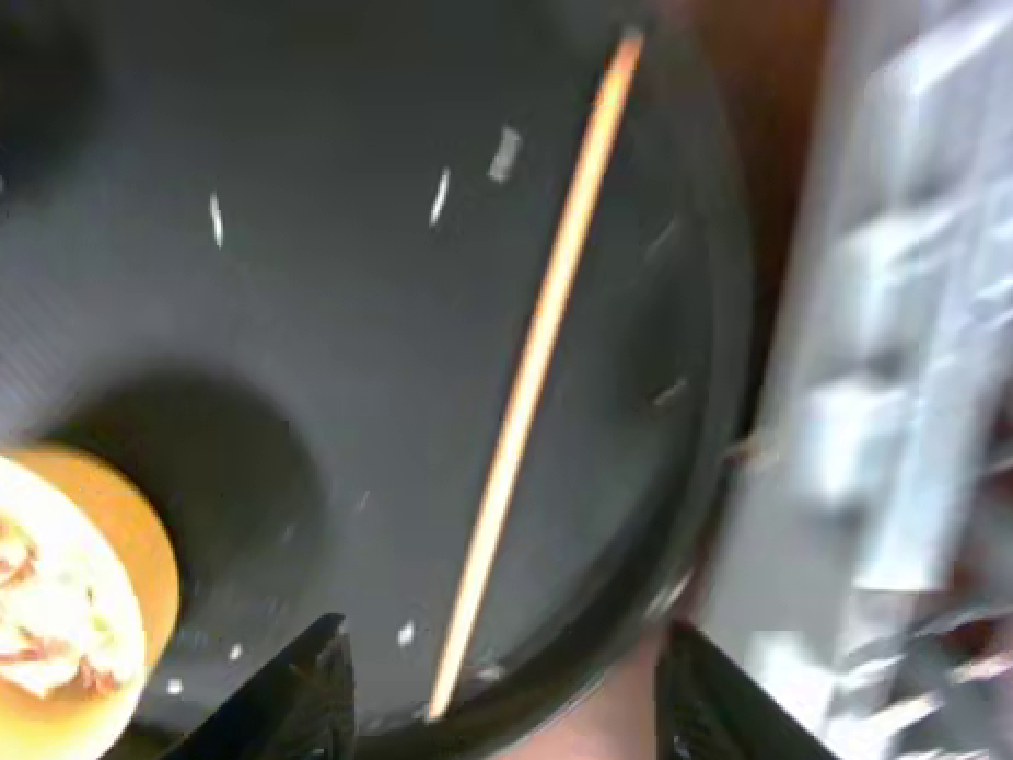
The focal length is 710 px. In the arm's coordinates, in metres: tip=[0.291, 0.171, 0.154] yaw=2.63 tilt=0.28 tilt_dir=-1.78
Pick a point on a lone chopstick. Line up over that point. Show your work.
Lone chopstick: pixel (532, 375)
Spot straight below the gripper: (534, 413)
Gap right in the picture ≈ -0.001 m
Gap up in the picture ≈ 0.013 m
Picture right, in the arm's axes = (cos(yaw), sin(yaw)) = (cos(2.63), sin(2.63)) = (-0.872, 0.490)
Picture up, in the arm's axes = (-sin(yaw), cos(yaw)) = (-0.490, -0.872)
Move = gap right * picture right + gap up * picture up = -0.001 * (-0.872, 0.490) + 0.013 * (-0.490, -0.872) = (-0.005, -0.012) m
Target = tip + move = (0.291, 0.171) + (-0.005, -0.012) = (0.286, 0.159) m
Distance to move = sqrt((-0.005)^2 + (-0.012)^2) = 0.013 m
Lined up before moving (within 0.02 m)? 0.013 < 0.02, so yes
